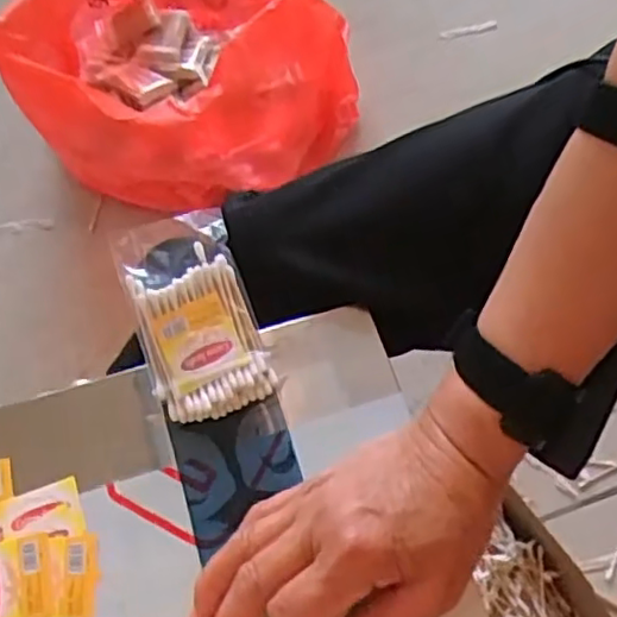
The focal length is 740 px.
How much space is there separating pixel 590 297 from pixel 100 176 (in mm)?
715

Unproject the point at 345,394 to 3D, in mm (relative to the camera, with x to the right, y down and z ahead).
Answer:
(20, 46, 402)

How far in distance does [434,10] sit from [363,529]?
1.002m

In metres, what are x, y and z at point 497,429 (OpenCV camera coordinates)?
(0.084, 0.054, 0.334)

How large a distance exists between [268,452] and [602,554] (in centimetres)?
56.1

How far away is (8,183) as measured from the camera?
39.70 inches

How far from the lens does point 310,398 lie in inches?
15.78

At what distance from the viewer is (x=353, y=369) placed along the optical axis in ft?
1.329

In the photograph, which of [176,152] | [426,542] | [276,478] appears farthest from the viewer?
[176,152]

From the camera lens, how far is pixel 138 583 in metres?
0.365

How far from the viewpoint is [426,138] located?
43.4 centimetres

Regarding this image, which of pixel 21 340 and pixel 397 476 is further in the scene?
pixel 21 340

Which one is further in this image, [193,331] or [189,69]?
[189,69]

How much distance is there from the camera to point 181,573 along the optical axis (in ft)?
1.198

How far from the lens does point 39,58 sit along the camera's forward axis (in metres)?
0.904

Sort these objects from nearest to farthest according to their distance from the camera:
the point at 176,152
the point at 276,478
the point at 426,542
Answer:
the point at 426,542, the point at 276,478, the point at 176,152

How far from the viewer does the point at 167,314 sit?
1.300ft

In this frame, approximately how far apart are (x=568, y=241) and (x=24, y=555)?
0.971ft

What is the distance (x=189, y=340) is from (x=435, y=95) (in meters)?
0.814

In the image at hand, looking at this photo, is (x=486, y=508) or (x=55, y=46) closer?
(x=486, y=508)

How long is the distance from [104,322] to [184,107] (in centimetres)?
28.0

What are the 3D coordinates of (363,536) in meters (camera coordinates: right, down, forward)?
(0.023, 0.096, 0.318)

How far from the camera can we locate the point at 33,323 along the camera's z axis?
89.8cm
